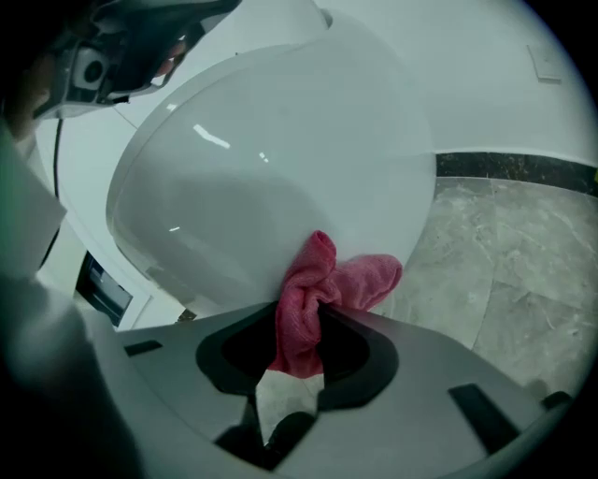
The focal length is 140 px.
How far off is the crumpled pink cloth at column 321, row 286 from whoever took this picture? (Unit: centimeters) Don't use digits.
Ten centimetres.
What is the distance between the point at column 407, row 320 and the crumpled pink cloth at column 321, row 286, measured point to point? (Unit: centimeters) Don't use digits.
Twenty-seven centimetres.
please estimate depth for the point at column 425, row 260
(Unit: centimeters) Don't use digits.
Twenty-seven centimetres.
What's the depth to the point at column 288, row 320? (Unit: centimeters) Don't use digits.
Eight centimetres.
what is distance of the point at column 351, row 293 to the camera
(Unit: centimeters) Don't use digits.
Ten centimetres.
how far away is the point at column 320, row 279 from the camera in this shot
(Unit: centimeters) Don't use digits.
Ten centimetres.
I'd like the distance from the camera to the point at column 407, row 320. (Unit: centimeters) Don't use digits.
Twenty-two centimetres.
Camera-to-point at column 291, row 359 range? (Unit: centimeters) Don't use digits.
Eight centimetres.
